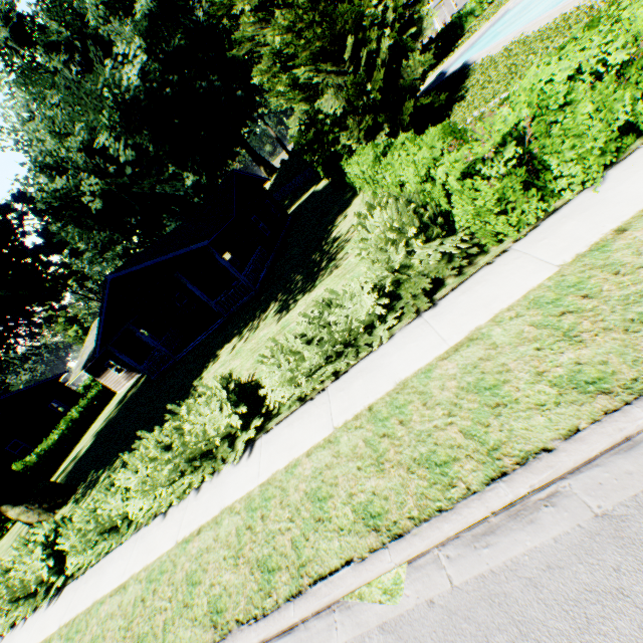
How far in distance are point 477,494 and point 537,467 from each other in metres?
0.60

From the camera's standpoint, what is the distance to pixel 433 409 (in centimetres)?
415

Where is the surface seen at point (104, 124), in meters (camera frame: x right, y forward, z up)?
(-14.70, 21.83, 13.40)

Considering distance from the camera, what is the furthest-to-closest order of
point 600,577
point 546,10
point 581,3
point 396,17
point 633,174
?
point 396,17
point 546,10
point 581,3
point 633,174
point 600,577

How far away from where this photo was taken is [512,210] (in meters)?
5.30

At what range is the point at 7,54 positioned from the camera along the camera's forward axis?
25375 mm

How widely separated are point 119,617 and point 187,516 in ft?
5.92

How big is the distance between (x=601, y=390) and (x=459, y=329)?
1977mm

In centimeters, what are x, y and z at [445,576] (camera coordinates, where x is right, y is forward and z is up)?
(114, 295, -234)

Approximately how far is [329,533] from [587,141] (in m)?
6.40

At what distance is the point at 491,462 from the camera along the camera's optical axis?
3.23 m

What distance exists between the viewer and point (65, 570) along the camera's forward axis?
8664 mm

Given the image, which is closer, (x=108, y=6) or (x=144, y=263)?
(x=144, y=263)

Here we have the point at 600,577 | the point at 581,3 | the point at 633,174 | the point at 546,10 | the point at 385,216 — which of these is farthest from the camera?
the point at 546,10

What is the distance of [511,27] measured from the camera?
25.8 meters

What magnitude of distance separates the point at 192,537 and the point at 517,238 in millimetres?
7779

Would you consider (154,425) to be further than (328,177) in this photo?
No

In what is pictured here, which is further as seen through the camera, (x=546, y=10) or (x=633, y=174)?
(x=546, y=10)

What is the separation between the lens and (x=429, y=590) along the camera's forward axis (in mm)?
2963

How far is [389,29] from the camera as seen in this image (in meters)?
28.3

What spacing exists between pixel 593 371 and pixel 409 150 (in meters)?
6.69

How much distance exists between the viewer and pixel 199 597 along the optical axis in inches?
187

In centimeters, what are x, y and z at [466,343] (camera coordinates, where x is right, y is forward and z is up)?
(205, 453, -30)
